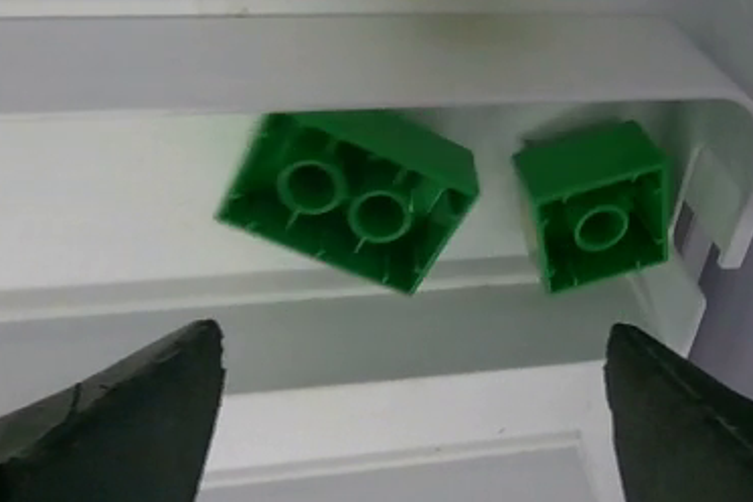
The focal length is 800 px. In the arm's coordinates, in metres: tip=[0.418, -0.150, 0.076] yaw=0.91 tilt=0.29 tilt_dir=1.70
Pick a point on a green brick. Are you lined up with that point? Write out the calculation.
Green brick: at (367, 193)
Going straight down, the gripper lands at: (387, 240)
Gap right in the picture ≈ -0.003 m
Gap up in the picture ≈ 0.014 m
Picture right, in the arm's axes = (cos(yaw), sin(yaw)) = (cos(0.91), sin(0.91)) = (0.614, 0.790)
Picture up, in the arm's axes = (-sin(yaw), cos(yaw)) = (-0.790, 0.614)
Move = gap right × picture right + gap up × picture up = -0.003 × (0.614, 0.790) + 0.014 × (-0.790, 0.614) = (-0.013, 0.006) m
New position = tip + move = (0.418, -0.150) + (-0.013, 0.006) = (0.405, -0.144) m
Distance to move = √((-0.013)² + 0.006²) = 0.014 m
Lined up (within 0.02 m)? 0.014 < 0.02, so yes
